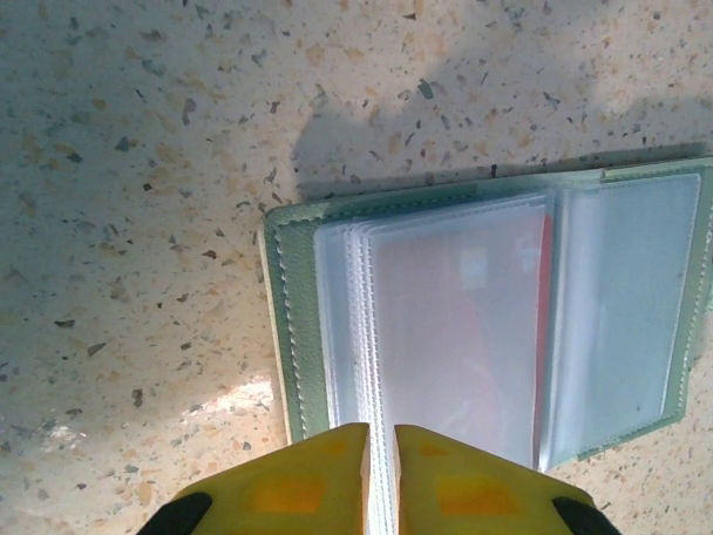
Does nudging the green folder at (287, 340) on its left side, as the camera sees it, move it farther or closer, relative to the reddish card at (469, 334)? closer
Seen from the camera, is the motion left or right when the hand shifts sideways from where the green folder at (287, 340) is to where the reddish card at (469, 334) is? right
